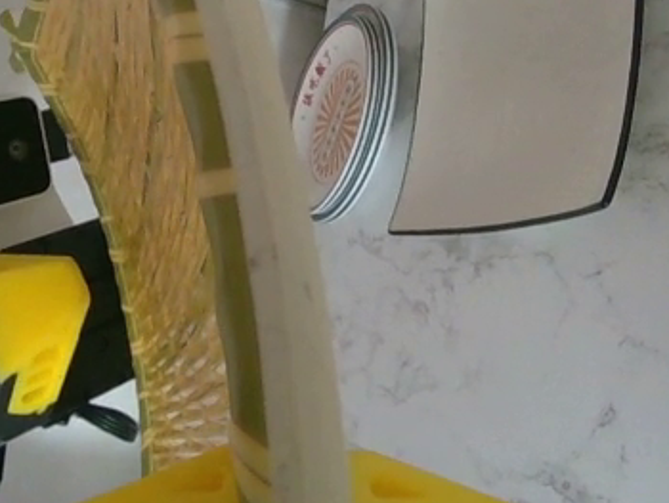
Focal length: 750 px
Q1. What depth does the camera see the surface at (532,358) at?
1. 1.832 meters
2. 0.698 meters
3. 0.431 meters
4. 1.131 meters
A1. 3. 0.431 meters

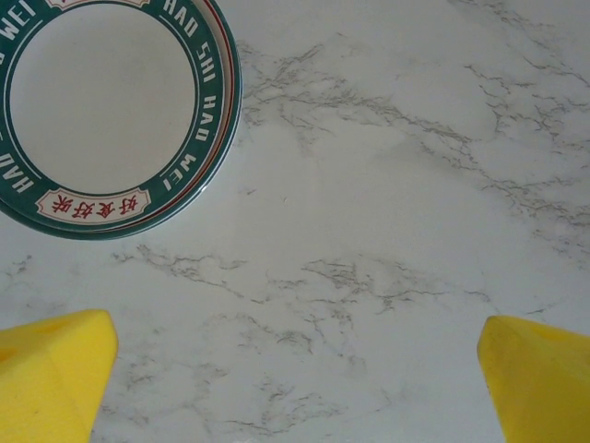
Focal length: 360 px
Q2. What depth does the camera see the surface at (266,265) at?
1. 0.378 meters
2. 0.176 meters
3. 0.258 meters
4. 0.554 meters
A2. 3. 0.258 meters

